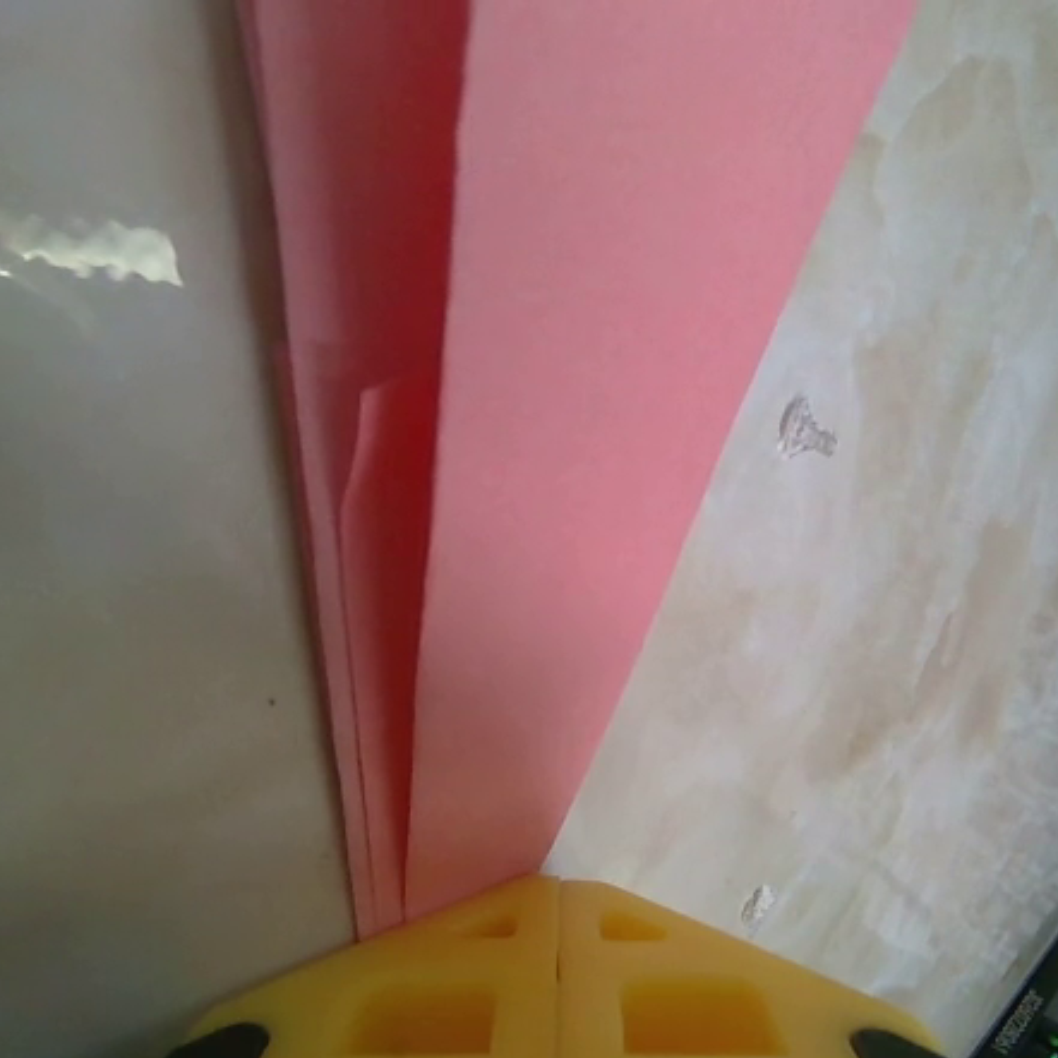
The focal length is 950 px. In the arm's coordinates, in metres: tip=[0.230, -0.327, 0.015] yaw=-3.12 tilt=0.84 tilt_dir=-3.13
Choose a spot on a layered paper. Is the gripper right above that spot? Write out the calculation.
Layered paper: at (591, 358)
Where the gripper would land: (536, 912)
Gap right in the picture ~ 0.003 m
Gap up in the picture ~ 0.056 m
Picture right, in the arm's axes = (cos(yaw), sin(yaw)) = (cos(-3.12), sin(-3.12)) = (-1.000, -0.022)
Picture up, in the arm's axes = (-sin(yaw), cos(yaw)) = (0.022, -1.000)
Move = gap right * picture right + gap up * picture up = 0.003 * (-1.000, -0.022) + 0.056 * (0.022, -1.000) = (-0.002, -0.056) m
New position = tip + move = (0.230, -0.327) + (-0.002, -0.056) = (0.228, -0.383) m
Distance to move = sqrt((-0.002)**2 + (-0.056)**2) = 0.056 m
Lined up (within 0.02 m)? 0.056 >= 0.02, so no
